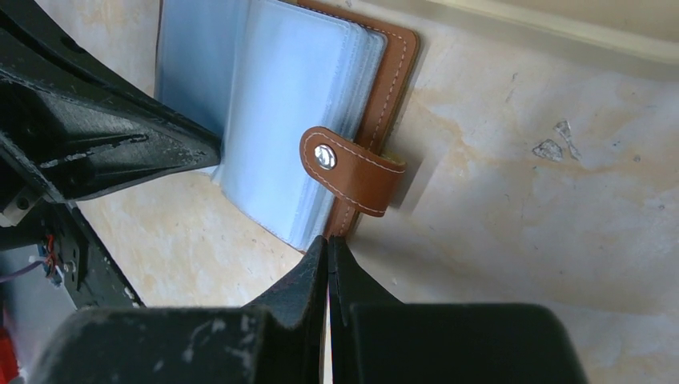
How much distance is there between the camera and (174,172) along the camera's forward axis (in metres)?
0.18

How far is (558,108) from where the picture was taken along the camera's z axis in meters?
0.10

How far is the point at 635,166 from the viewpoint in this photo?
9.1 centimetres

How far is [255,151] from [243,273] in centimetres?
8.0

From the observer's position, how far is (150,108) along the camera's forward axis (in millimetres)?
165

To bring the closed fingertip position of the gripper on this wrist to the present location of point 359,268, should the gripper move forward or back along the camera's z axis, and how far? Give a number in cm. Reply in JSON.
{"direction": "back", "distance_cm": 4.4}

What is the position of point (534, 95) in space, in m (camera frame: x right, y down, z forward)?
(0.058, -0.029, 0.101)

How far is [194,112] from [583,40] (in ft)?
0.60

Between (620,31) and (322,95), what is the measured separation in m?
0.09

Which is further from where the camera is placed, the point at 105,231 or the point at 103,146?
the point at 105,231

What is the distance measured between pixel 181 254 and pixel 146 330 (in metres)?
0.23

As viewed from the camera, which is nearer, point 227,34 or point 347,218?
point 347,218

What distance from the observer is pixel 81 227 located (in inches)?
14.03

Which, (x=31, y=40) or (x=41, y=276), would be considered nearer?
(x=31, y=40)

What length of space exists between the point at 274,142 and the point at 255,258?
75mm

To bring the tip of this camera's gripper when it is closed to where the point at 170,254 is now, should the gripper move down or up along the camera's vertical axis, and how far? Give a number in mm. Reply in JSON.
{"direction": "down", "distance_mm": 24}

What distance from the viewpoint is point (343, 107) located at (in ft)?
0.42

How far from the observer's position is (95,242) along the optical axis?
1.117 feet

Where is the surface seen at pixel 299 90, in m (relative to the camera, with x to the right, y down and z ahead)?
(-0.016, -0.042, 0.138)

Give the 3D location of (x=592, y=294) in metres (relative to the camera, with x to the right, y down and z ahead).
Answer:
(0.075, 0.030, 0.101)

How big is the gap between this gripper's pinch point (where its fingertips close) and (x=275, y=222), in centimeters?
3.0

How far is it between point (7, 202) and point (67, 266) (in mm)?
263

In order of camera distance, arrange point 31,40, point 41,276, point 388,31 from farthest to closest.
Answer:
point 41,276 > point 31,40 > point 388,31

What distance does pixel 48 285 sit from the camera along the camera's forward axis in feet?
1.53

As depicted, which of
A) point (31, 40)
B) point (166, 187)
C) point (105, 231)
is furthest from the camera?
point (105, 231)

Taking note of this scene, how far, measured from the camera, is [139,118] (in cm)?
15.9

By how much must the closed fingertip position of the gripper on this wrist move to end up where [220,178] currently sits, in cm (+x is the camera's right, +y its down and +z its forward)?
(-6.1, -2.9, 4.0)
